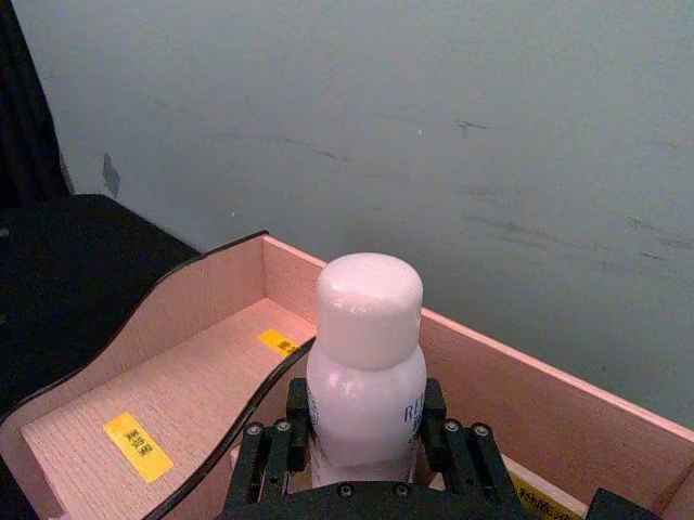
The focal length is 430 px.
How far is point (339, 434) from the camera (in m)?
0.136
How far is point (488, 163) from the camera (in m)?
0.271
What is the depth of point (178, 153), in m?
0.527
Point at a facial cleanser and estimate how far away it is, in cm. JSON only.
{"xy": [367, 347], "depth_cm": 12.3}
